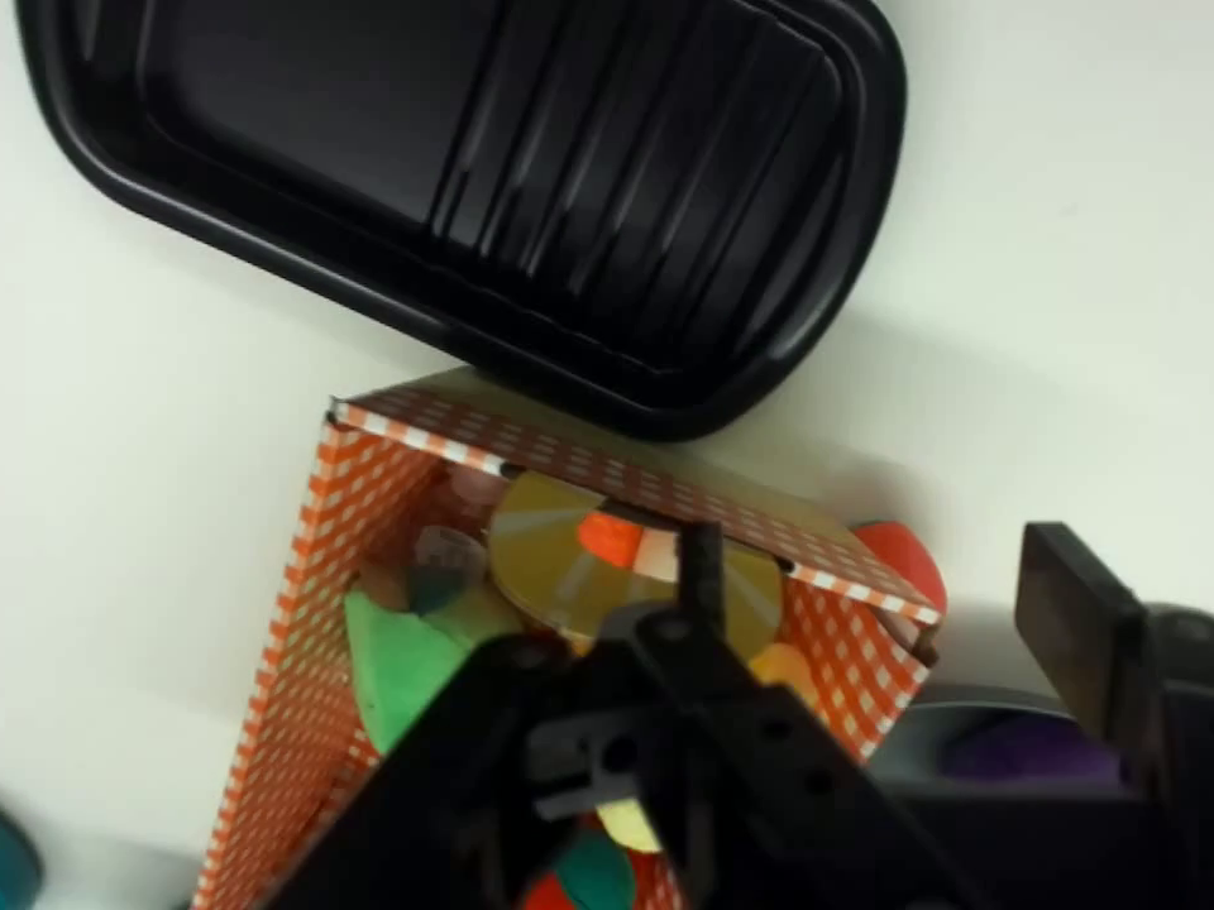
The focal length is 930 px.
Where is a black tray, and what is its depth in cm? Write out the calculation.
Position in the image: (567, 178)
Edges: (154, 219), (879, 219)
Size in pixels = 879 − 154 = 725 px
Actual size ≈ 22.7 cm
Distance = focal length × actual size ÷ size in pixels = 930 × 22.7 ÷ 725 = 29.1 cm
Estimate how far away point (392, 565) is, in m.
0.29
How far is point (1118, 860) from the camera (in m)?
0.09
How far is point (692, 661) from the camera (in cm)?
11.7
